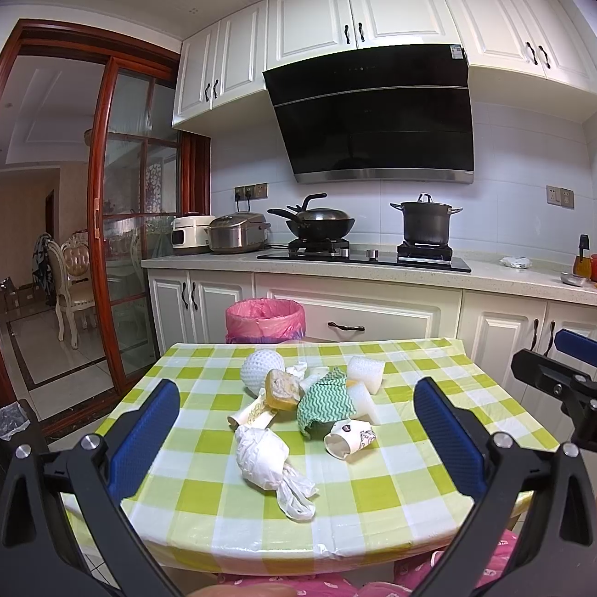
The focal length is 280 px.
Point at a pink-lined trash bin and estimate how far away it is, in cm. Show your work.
Location: (253, 320)
Opposite edges: (226, 321), (305, 321)
Size in pixels = 305 - 226 = 79 px
Real size ≈ 23.3 cm
Depth = focal length * real size / size in pixels = 280 * 23.3 / 79 = 82.6 cm
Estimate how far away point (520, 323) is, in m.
0.651
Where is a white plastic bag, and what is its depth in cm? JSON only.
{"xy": [263, 453], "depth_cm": 30.6}
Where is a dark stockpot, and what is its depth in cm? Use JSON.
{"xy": [424, 218], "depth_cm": 91.4}
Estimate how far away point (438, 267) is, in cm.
80.6
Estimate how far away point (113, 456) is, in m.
0.065
